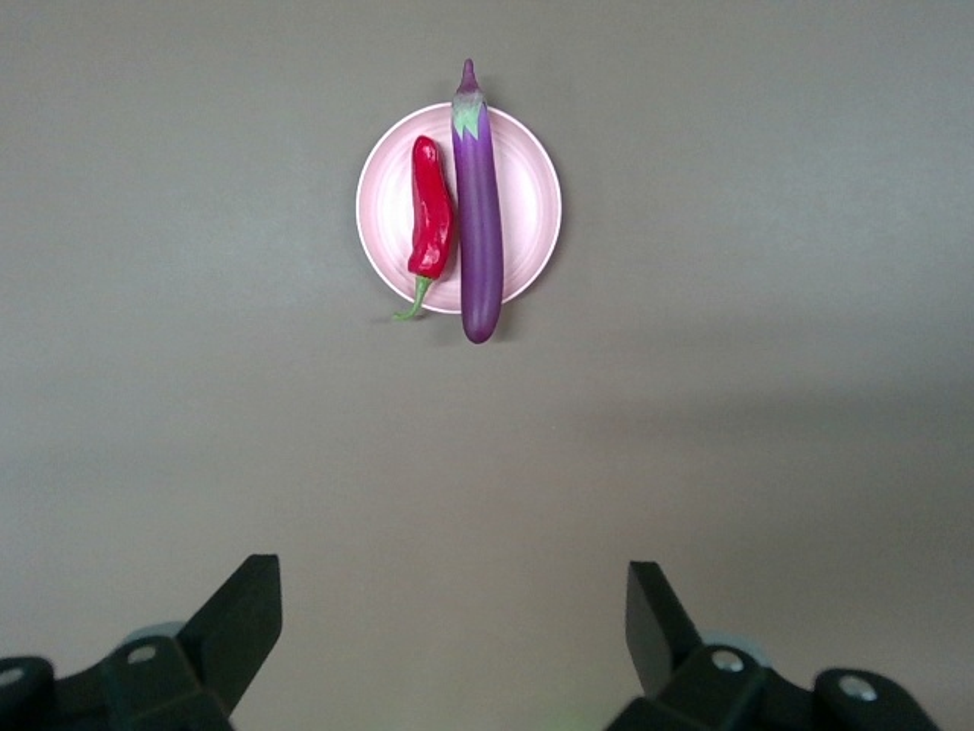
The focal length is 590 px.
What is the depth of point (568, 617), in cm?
65.0
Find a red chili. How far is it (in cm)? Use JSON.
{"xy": [431, 197], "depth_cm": 54.3}
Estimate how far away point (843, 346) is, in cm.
59.2
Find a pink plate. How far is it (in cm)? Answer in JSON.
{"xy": [528, 189], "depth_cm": 57.4}
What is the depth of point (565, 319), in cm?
60.0
